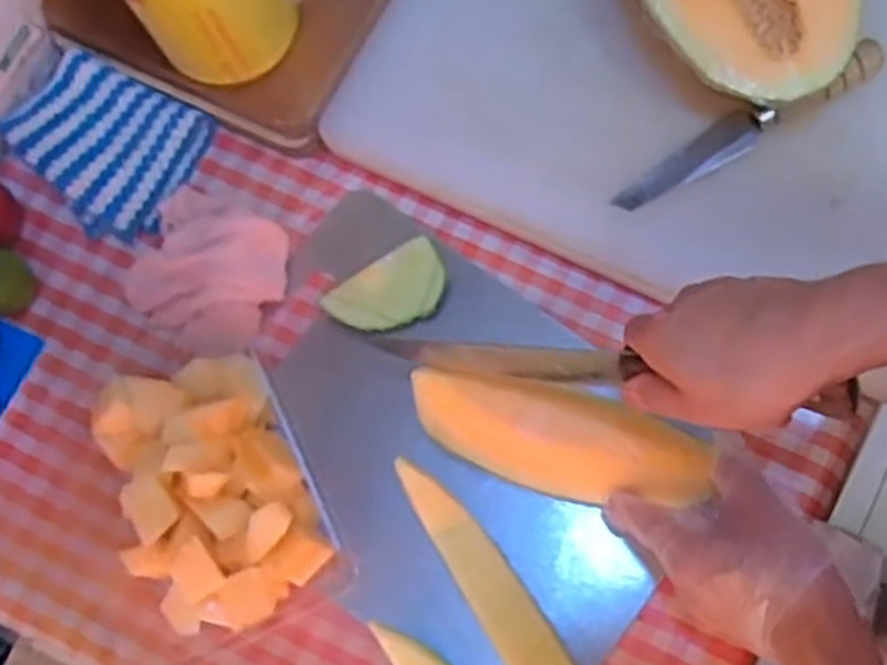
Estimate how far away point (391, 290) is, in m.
0.638
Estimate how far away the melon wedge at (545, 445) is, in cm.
59.6
